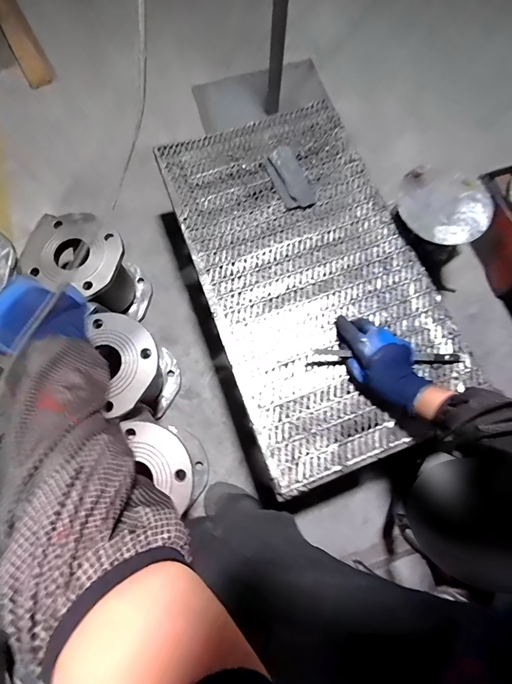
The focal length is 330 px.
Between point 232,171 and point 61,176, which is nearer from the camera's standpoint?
point 232,171

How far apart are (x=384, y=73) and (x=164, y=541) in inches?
54.54

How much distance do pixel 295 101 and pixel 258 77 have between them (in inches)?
10.53

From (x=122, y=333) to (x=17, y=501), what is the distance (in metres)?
0.40

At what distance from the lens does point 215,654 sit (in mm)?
142

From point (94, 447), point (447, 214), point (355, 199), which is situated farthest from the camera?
point (355, 199)

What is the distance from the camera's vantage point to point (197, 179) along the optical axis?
2.167 ft

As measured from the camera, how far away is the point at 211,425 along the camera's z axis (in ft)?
2.36

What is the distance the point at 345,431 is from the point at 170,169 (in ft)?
1.96

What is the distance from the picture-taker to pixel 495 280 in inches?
29.99

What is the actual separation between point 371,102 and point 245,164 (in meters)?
0.94

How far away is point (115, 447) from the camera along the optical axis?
0.24 meters

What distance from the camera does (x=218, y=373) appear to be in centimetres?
74.0

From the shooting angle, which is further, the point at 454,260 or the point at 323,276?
the point at 454,260

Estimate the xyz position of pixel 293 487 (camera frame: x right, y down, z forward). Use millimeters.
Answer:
(57, 219, 498)

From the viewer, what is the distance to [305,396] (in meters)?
0.54

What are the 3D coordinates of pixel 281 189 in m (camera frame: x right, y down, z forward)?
(0.051, -0.297, 0.645)

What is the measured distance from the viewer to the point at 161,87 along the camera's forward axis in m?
0.87

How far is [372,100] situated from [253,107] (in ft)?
1.94

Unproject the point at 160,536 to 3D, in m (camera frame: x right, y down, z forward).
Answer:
(-0.057, 0.116, 0.197)

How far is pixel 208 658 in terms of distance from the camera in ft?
0.46

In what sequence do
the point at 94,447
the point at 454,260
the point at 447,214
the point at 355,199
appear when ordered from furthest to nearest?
1. the point at 454,260
2. the point at 355,199
3. the point at 447,214
4. the point at 94,447
